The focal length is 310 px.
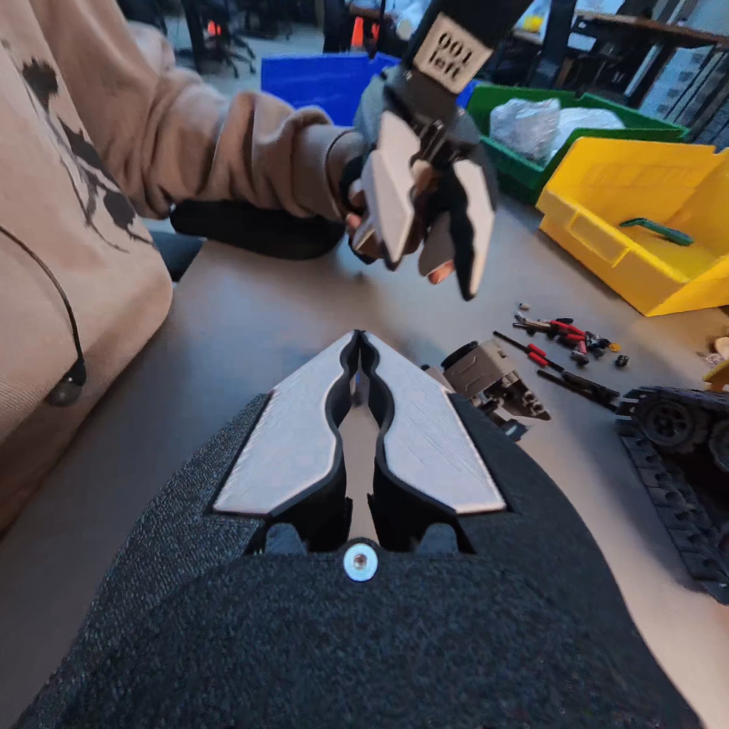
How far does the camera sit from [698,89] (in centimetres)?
373.3

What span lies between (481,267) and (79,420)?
0.793 ft

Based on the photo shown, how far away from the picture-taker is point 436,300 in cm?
29.9

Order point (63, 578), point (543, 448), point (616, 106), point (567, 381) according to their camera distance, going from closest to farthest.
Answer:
1. point (63, 578)
2. point (543, 448)
3. point (567, 381)
4. point (616, 106)

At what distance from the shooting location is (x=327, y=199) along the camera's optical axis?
270mm

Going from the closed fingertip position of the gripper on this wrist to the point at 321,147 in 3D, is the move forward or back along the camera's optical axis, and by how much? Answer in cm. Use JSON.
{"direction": "forward", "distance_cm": 10.0}

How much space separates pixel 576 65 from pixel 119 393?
4182mm

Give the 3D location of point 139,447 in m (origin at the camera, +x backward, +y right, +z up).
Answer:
(-0.177, -0.130, -0.048)

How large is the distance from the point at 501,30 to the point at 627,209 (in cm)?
41.6

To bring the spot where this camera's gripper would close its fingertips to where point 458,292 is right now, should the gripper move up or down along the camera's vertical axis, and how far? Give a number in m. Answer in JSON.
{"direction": "up", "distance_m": 0.059}

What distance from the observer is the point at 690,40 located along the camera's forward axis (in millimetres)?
2092

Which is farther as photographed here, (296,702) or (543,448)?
(543,448)

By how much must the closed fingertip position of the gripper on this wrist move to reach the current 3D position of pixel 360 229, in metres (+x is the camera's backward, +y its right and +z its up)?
(-0.039, -0.003, 0.070)

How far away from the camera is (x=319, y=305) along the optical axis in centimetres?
27.3

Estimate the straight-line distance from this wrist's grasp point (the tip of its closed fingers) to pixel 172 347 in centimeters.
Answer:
15.8

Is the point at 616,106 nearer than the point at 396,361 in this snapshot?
No

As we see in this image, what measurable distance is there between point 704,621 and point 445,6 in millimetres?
354

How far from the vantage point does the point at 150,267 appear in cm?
21.2

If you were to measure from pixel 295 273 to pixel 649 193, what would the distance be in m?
0.521

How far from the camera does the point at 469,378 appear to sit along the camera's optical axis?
7.83 inches

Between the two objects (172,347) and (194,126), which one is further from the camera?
(194,126)

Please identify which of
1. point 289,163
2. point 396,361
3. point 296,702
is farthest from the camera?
point 289,163

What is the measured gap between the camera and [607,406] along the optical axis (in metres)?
0.238

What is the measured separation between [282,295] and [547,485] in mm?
251

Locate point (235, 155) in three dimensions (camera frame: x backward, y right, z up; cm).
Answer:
(-28.0, -11.8, 19.2)

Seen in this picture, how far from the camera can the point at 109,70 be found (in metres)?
0.235

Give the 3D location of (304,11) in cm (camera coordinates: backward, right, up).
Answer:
(-463.0, -90.5, 533.6)
